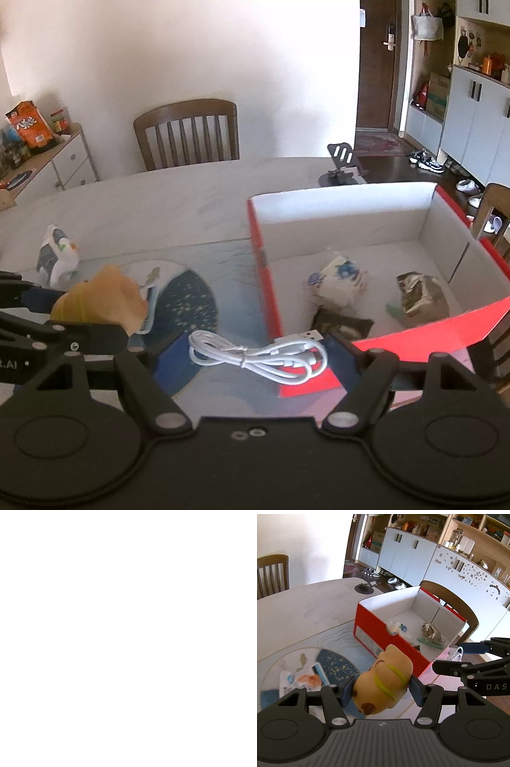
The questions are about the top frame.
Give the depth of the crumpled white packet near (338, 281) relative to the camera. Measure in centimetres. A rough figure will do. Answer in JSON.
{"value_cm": 32}
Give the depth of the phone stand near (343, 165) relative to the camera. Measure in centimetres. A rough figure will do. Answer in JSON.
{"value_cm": 51}
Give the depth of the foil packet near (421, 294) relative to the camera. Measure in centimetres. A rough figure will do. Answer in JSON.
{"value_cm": 29}
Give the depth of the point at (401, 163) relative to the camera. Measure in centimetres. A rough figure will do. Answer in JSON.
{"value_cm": 222}
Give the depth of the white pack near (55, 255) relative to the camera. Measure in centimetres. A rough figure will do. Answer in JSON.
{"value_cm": 39}
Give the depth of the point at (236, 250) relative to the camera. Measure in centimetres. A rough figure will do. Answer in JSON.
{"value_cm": 44}
